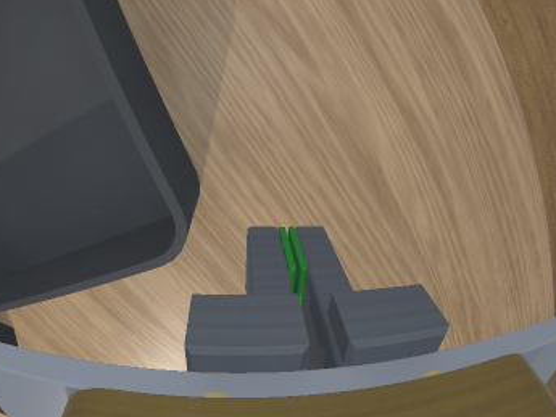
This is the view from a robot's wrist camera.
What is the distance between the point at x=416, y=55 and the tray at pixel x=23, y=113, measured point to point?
~21.6 centimeters
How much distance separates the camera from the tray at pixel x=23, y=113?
~15.2 centimeters
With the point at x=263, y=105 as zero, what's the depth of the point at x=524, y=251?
~6.2 centimeters
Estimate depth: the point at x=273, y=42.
~15.6 centimeters
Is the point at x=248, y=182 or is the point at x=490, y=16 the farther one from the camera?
the point at x=490, y=16
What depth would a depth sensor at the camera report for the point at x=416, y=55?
~16.4 centimeters
